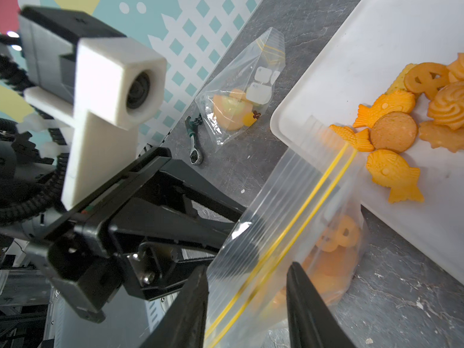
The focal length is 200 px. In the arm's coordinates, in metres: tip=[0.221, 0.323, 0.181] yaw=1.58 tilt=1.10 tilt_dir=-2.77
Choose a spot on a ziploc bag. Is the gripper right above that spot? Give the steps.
Ziploc bag: at (232, 101)
Going straight down, the gripper lands at: (328, 287)
Gap right in the image: about -0.093 m
Gap up in the image: about 0.253 m
Image right, in the arm's axes = (cos(yaw), sin(yaw)) = (cos(1.58), sin(1.58)) = (-0.009, 1.000)
Image up, in the arm's axes = (-sin(yaw), cos(yaw)) = (-1.000, -0.009)
Move = gap right * image right + gap up * image up = -0.093 * (-0.009, 1.000) + 0.253 * (-1.000, -0.009) = (-0.252, -0.095) m
Target = tip + move = (0.221, 0.323) + (-0.252, -0.095) = (-0.031, 0.228) m
Length of the move = sqrt((-0.252)^2 + (-0.095)^2) = 0.269 m
Lined up (within 0.02 m)? 0.269 >= 0.02, so no
